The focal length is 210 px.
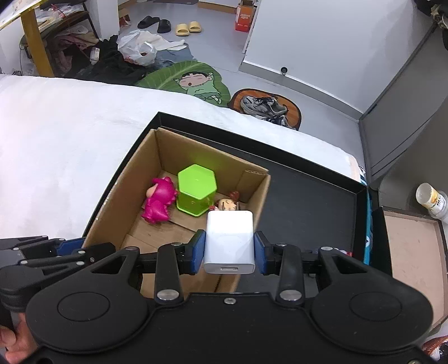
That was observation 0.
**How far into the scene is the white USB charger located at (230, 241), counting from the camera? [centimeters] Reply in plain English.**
From where the picture was taken, the white USB charger located at (230, 241) is about 13.5 cm away.

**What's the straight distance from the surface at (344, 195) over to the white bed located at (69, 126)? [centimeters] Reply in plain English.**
Measured in 3D, the distance from the surface at (344, 195) to the white bed located at (69, 126) is 58.5 cm.

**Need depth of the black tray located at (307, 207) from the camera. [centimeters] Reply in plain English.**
In this image, the depth of the black tray located at (307, 207) is roughly 34.1 cm.

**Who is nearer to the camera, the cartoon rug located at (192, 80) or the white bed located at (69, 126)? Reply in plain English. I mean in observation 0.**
Out of the cartoon rug located at (192, 80) and the white bed located at (69, 126), closest to the camera is the white bed.

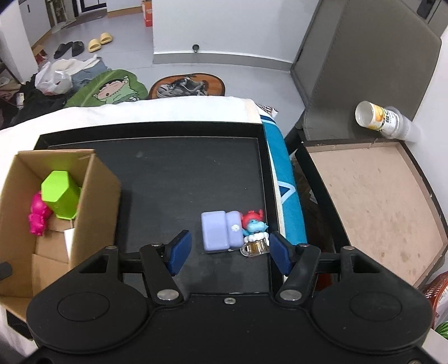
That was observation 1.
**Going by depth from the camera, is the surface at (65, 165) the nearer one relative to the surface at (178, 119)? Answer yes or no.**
yes

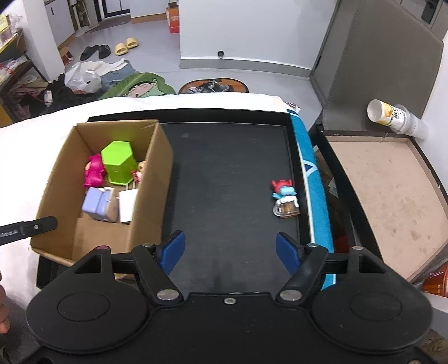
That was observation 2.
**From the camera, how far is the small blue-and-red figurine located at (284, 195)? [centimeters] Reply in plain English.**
Relative to the camera, the small blue-and-red figurine located at (284, 195) sits at a depth of 30.6 cm.

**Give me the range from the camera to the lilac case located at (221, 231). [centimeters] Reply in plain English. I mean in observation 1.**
The estimated depth of the lilac case located at (221, 231) from the camera is 22.7 cm.

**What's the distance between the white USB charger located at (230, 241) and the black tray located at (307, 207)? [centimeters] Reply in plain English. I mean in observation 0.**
The direct distance between the white USB charger located at (230, 241) and the black tray located at (307, 207) works out to 24.6 cm.

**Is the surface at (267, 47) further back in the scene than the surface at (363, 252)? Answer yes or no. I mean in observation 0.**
yes

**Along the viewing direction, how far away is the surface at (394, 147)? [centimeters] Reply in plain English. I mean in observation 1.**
As far as I can tell, the surface at (394, 147) is 47.1 cm from the camera.

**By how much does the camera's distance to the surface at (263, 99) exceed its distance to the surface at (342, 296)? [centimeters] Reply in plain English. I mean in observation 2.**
Seen from the camera, the surface at (263, 99) lies further off than the surface at (342, 296) by about 38.2 cm.

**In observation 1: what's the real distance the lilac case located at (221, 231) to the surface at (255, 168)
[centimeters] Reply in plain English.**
Between the lilac case located at (221, 231) and the surface at (255, 168), the distance is 12.4 cm.

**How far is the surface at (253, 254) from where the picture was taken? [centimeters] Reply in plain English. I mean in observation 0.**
The distance from the camera to the surface at (253, 254) comes out to 13.1 cm.

